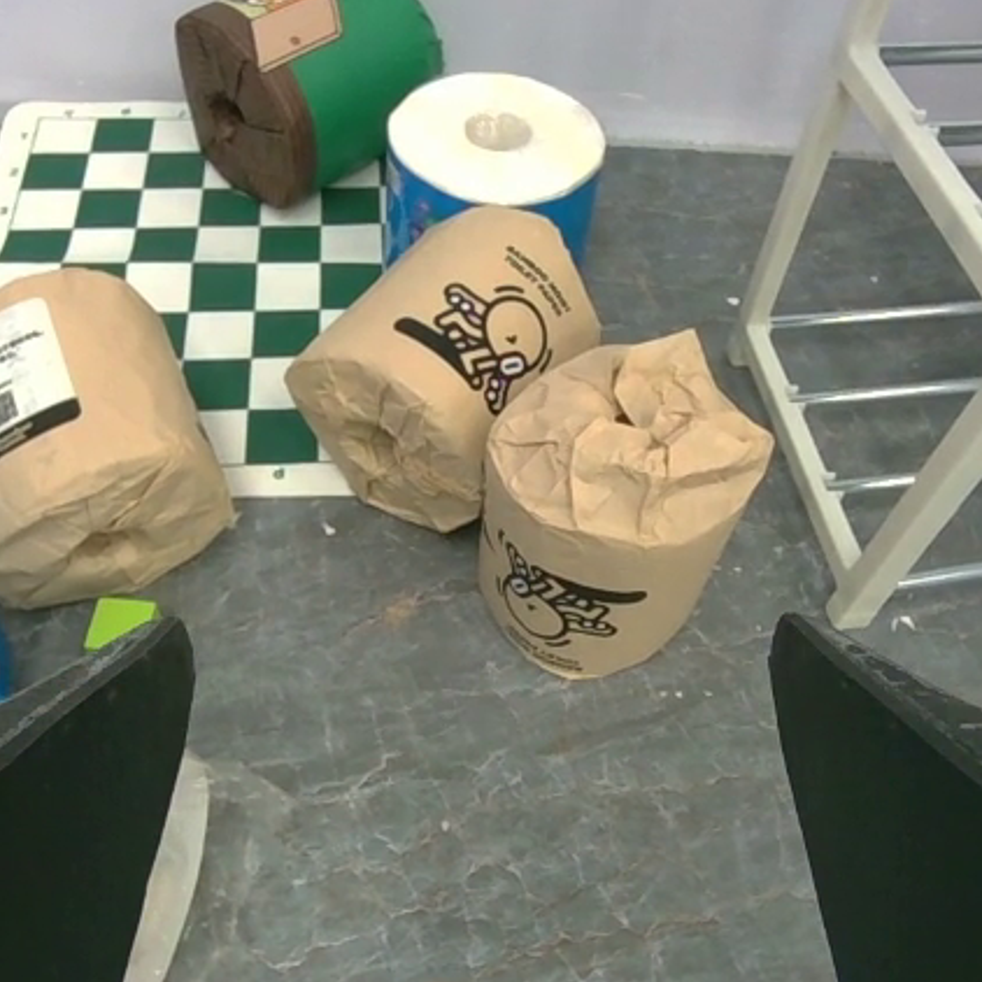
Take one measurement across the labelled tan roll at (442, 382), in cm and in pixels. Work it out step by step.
Real size ~ 14.5 cm
Opposite edges: (348, 475), (569, 259)
Size in pixels = sqrt((569 - 348)**2 + (475 - 259)**2) = 309 px
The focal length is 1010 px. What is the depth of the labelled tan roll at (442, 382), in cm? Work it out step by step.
Distance from the camera = focal length * real size / size in pixels = 1010 * 14.5 / 309 = 47.4 cm
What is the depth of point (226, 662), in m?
0.453
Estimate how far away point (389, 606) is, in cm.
47.5
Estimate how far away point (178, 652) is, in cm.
14.2
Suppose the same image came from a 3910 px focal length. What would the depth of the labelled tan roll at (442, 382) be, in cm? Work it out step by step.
Distance from the camera = focal length * real size / size in pixels = 3910 * 14.5 / 309 = 183.5 cm
